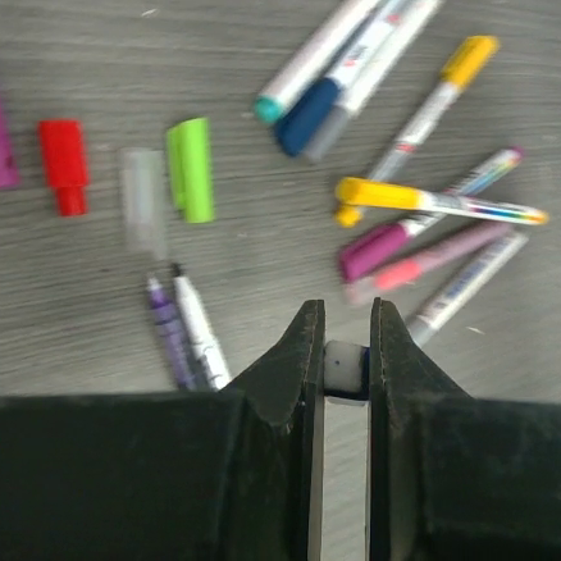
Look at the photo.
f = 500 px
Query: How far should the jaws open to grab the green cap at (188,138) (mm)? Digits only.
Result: 16
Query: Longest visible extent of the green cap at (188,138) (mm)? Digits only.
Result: 40
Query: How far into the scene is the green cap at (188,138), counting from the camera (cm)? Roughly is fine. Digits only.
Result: 20
